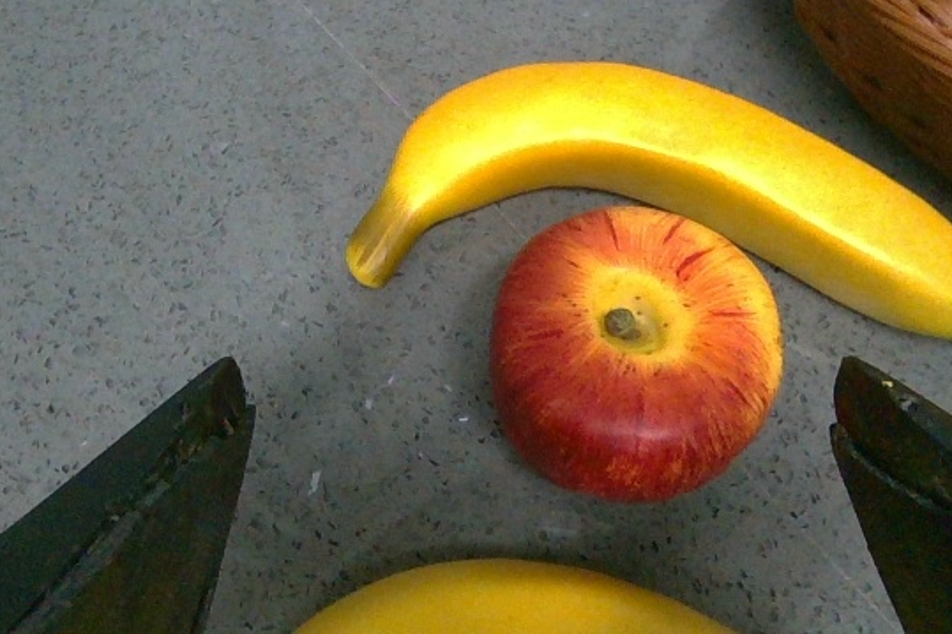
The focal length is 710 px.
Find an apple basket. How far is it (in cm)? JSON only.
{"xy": [914, 6], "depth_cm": 20.8}
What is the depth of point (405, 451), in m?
0.195
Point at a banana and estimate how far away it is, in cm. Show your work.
Position in the image: (647, 135)
Edge pixels: (393, 166), (940, 215)
Span in pixels = sqrt((940 - 393)^2 + (215 - 166)^2) = 549 px
Physical span ≈ 16.3 cm
Distance from the camera = focal length * physical span / span in pixels = 710 * 16.3 / 549 = 21.1 cm
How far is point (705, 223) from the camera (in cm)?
23.0
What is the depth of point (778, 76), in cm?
27.9
